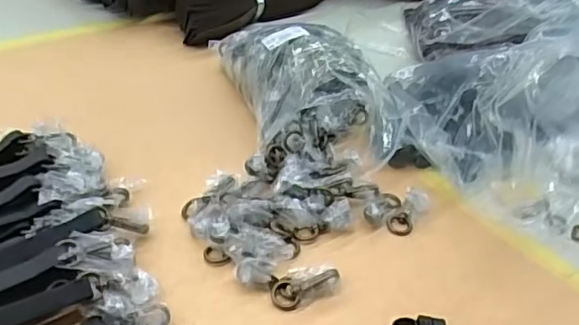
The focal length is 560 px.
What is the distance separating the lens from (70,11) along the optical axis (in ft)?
2.80

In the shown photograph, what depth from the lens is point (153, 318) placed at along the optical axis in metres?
0.41

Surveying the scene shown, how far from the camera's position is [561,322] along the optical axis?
46.2 cm

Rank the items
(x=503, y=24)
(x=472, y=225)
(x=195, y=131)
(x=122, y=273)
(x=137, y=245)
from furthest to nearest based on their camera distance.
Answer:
(x=503, y=24)
(x=195, y=131)
(x=472, y=225)
(x=137, y=245)
(x=122, y=273)

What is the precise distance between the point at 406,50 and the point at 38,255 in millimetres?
608

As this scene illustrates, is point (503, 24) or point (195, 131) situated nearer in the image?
point (195, 131)

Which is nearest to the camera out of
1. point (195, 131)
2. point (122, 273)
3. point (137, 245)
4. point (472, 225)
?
point (122, 273)

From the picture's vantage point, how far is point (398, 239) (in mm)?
523

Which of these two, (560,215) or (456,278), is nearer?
(456,278)

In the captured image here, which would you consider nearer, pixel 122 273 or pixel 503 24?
pixel 122 273

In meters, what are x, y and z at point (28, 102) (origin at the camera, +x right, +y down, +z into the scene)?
(-0.303, -0.070, 0.657)

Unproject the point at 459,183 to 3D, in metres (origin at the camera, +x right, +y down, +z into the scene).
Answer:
(0.172, 0.021, 0.572)

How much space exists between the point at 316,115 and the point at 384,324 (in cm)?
26.2

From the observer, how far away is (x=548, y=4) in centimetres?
72.3

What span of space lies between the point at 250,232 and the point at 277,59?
0.22m

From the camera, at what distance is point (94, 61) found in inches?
29.30

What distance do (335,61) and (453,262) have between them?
234 millimetres

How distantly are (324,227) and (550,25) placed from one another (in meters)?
0.36

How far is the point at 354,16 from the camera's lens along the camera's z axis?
0.94 m

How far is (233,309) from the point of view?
441mm

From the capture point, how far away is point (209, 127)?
63.5 centimetres

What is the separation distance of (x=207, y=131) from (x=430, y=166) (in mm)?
247

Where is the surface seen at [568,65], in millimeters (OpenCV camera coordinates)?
(309, -107, 624)
